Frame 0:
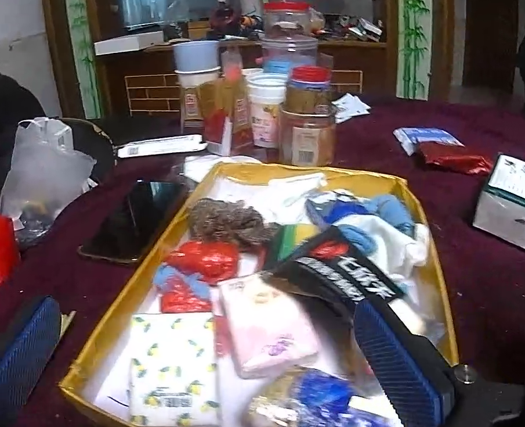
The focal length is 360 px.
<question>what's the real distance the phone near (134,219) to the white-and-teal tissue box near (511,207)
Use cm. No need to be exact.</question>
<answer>42</answer>
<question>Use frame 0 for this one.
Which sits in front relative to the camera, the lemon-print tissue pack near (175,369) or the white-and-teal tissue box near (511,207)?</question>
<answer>lemon-print tissue pack</answer>
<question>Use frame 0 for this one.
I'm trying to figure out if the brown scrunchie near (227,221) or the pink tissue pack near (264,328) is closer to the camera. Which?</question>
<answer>pink tissue pack</answer>
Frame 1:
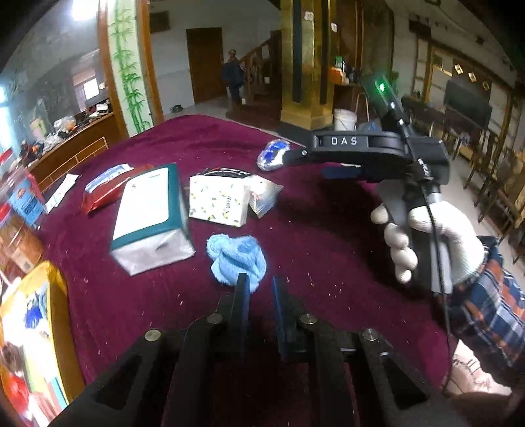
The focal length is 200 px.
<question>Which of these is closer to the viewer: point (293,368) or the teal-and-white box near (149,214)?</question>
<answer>point (293,368)</answer>
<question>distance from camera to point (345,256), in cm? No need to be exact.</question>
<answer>21</answer>
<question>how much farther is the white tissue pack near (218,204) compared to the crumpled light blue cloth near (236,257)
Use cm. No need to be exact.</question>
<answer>9</answer>
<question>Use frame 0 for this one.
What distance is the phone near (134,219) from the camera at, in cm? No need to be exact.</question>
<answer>38</answer>
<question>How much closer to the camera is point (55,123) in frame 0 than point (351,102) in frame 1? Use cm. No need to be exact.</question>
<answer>93</answer>
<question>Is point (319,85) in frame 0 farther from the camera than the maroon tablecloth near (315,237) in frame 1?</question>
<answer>yes</answer>
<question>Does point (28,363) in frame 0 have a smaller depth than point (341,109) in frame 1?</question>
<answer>yes</answer>
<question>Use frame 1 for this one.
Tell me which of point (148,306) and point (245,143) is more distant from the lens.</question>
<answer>point (245,143)</answer>
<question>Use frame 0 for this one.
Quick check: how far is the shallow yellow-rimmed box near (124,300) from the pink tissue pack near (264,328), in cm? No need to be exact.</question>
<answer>10</answer>
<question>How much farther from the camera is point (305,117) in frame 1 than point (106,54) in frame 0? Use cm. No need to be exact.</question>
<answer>60</answer>
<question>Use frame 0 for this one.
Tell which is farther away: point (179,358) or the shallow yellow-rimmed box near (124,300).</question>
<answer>shallow yellow-rimmed box near (124,300)</answer>
